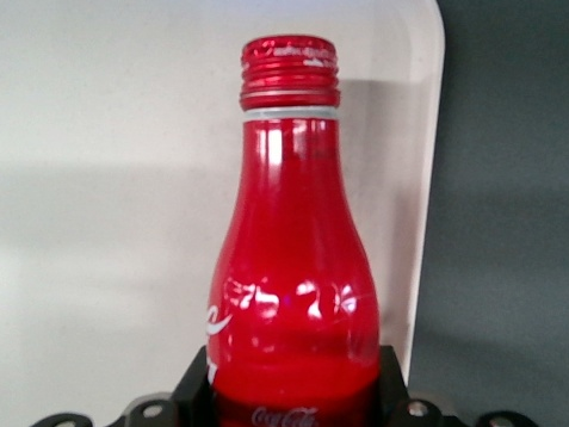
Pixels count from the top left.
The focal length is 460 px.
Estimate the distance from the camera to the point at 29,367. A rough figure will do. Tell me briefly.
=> Looks like 0.20 meters.
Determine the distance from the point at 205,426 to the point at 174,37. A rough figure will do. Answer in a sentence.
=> It's about 0.13 meters.
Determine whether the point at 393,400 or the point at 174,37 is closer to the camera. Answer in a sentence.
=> The point at 393,400 is closest.
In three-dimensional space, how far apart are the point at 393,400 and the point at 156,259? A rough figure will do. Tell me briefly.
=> Straight line: 0.11 meters.
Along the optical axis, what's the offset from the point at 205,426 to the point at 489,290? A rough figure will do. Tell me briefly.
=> Approximately 0.04 meters.
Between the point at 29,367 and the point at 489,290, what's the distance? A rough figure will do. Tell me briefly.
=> Around 0.19 meters, point to point.
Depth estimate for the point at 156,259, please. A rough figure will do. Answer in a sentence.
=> That's 0.19 meters.
